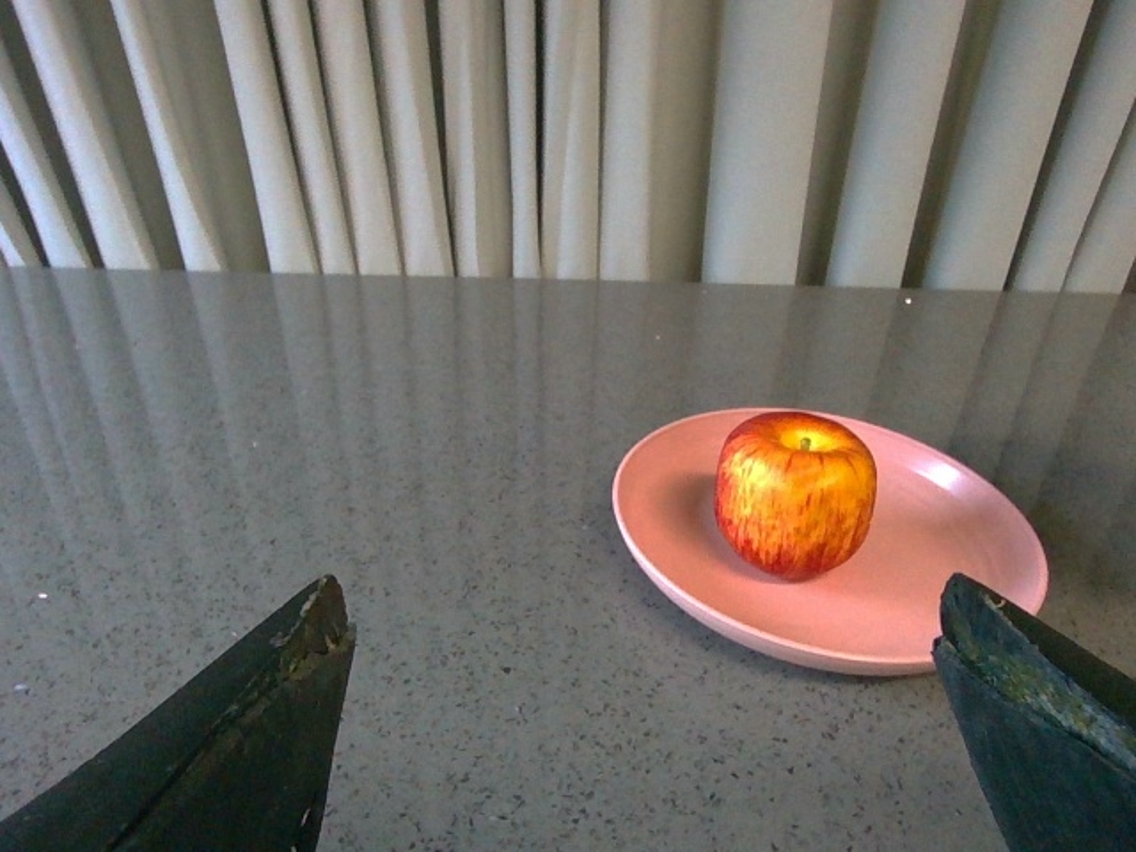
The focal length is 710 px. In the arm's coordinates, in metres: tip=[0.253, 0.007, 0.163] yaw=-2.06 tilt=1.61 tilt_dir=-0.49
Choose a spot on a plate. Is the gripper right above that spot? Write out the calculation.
Plate: at (861, 620)
Spot straight below the gripper: below the image
Gap right in the image ≈ 0.125 m
Gap up in the image ≈ 0.155 m
Image right, in the arm's axes = (cos(yaw), sin(yaw)) = (cos(-2.06), sin(-2.06)) = (-0.470, -0.883)
Image up, in the arm's axes = (-sin(yaw), cos(yaw)) = (0.883, -0.470)
Move = gap right × image right + gap up × image up = 0.125 × (-0.470, -0.883) + 0.155 × (0.883, -0.470) = (0.078, -0.183) m
Goal = tip + move = (0.253, 0.007) + (0.078, -0.183) = (0.331, -0.176) m
Distance to move = √(0.078² + (-0.183)²) = 0.199 m
Lined up (within 0.02 m)? 0.199 ≥ 0.02, so no
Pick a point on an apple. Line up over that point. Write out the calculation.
Apple: at (794, 483)
Spot straight below the gripper: below the image
Gap right in the image ≈ 0.087 m
Gap up in the image ≈ 0.169 m
Image right, in the arm's axes = (cos(yaw), sin(yaw)) = (cos(-2.06), sin(-2.06)) = (-0.470, -0.883)
Image up, in the arm's axes = (-sin(yaw), cos(yaw)) = (0.883, -0.470)
Move = gap right × image right + gap up × image up = 0.087 × (-0.470, -0.883) + 0.169 × (0.883, -0.470) = (0.108, -0.156) m
Goal = tip + move = (0.253, 0.007) + (0.108, -0.156) = (0.361, -0.149) m
Distance to move = √(0.108² + (-0.156)²) = 0.190 m
Already lined up (within 0.02 m)? 0.190 ≥ 0.02, so no
